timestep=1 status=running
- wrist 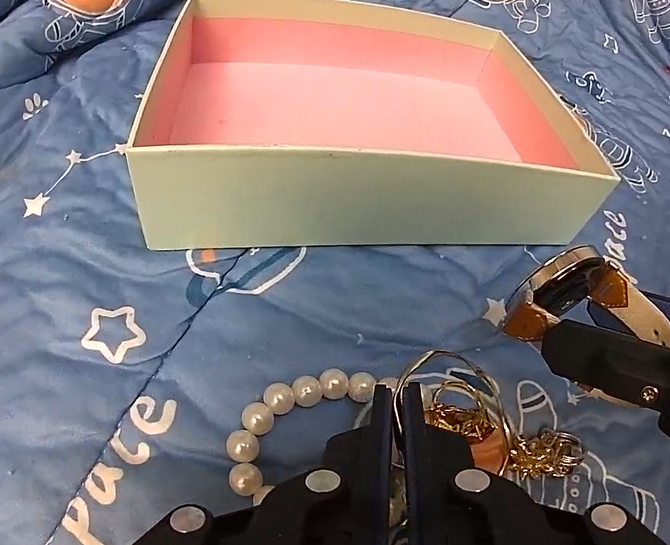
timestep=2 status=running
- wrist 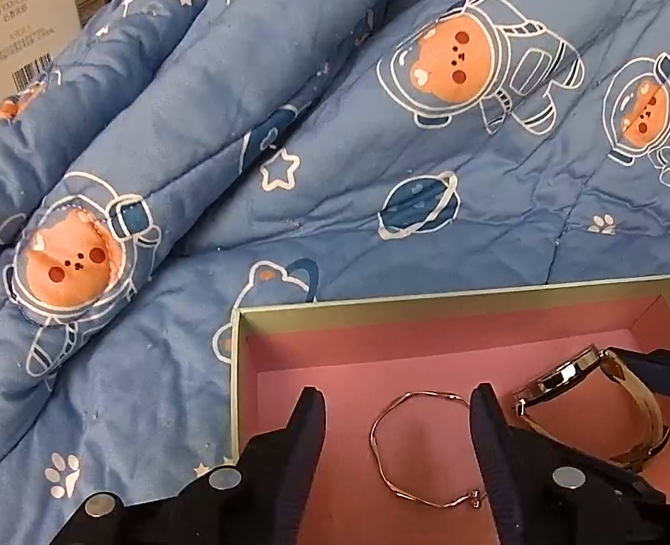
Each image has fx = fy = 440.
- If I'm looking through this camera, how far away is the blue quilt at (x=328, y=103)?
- 212 mm
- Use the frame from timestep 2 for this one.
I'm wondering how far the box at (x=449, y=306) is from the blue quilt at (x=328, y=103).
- 122 mm
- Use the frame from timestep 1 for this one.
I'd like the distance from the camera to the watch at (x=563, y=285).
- 132 mm
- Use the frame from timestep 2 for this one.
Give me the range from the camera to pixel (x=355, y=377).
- 181 mm
